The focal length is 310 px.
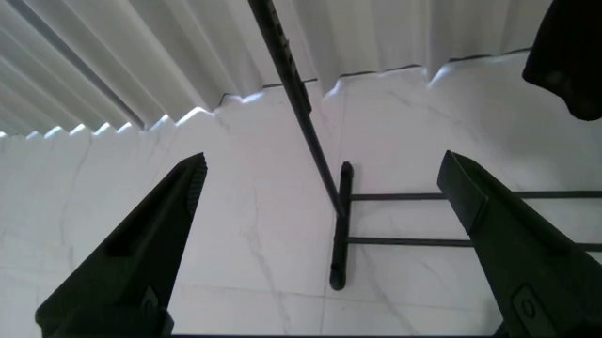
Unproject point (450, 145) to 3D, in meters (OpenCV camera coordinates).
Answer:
(0.478, -0.083, 0.970)

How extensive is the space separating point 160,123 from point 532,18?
1572 millimetres

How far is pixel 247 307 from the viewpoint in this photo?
0.87 metres

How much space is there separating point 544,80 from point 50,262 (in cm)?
167.3

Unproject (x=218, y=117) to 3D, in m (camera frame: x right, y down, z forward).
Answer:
(-0.369, -0.243, 1.398)

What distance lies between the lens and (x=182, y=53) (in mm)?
1265

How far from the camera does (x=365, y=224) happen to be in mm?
910

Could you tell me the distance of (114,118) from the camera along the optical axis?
1.57 metres

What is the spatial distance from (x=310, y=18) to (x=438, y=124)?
1.914 ft

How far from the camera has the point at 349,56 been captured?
1.23m

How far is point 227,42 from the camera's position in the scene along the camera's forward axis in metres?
1.25

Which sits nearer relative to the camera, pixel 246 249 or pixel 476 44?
pixel 246 249

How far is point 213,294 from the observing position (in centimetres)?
92.5

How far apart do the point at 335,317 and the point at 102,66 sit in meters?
1.36

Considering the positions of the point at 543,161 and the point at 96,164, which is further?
the point at 96,164

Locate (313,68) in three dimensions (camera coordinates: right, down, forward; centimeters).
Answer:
(5.6, -41.2, 122.0)

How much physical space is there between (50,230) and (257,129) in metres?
1.00

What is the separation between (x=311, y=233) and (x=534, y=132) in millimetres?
742

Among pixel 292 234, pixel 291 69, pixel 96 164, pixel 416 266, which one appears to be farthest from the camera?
pixel 96 164

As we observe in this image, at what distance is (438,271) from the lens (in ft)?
2.56

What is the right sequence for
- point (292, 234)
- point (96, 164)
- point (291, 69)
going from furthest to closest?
point (96, 164) → point (292, 234) → point (291, 69)

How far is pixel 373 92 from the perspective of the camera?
47.58 inches

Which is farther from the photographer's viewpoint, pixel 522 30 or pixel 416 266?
pixel 522 30
